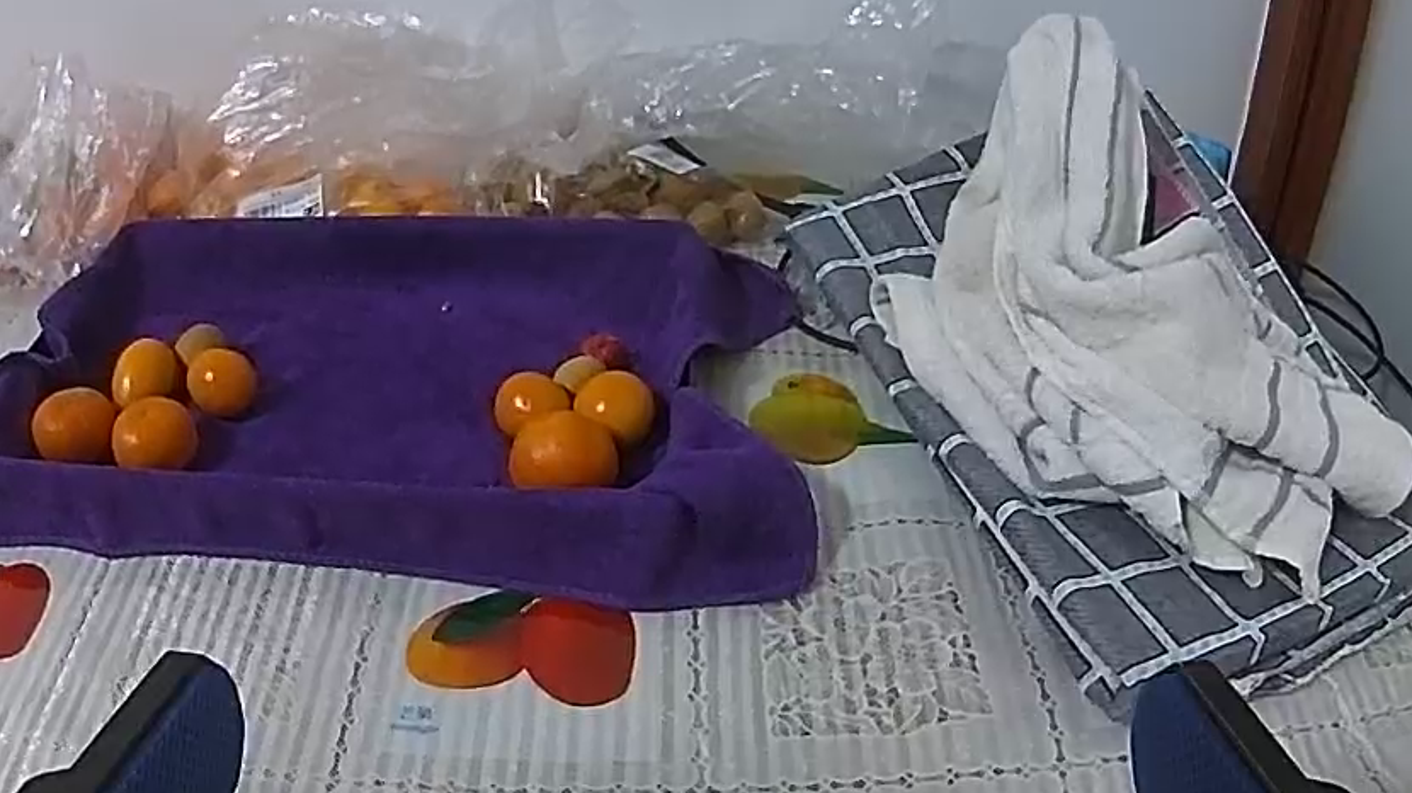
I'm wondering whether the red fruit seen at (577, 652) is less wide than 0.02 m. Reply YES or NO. NO
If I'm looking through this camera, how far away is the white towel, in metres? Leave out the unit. 0.385
